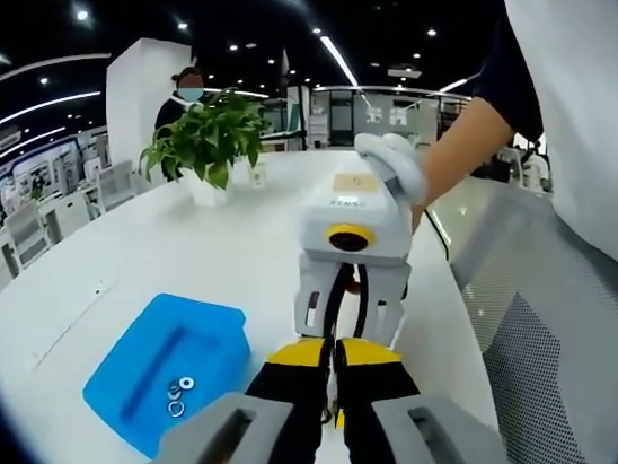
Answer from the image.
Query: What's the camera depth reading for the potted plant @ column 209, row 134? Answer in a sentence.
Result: The camera's distance to the potted plant @ column 209, row 134 comes out to 20.7 inches.
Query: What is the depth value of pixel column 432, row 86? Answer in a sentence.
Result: Pixel column 432, row 86 is at a depth of 179.8 inches.
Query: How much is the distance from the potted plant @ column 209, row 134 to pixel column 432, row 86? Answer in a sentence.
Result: Between the potted plant @ column 209, row 134 and pixel column 432, row 86, the distance is 245.2 inches.
